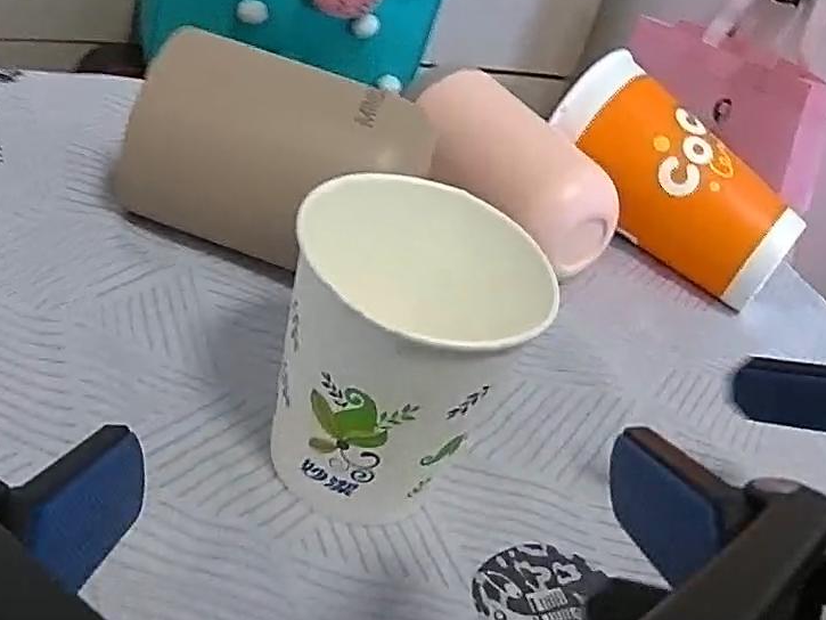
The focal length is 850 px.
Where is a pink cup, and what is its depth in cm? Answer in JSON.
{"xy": [524, 181], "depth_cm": 35.9}
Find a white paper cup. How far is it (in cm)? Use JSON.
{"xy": [410, 352], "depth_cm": 18.9}
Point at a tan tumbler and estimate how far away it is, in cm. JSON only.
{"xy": [268, 153], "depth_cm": 29.2}
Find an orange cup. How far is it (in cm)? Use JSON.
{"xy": [684, 193], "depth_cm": 40.4}
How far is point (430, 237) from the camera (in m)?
0.23
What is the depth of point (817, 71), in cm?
92.8
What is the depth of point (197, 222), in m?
0.31
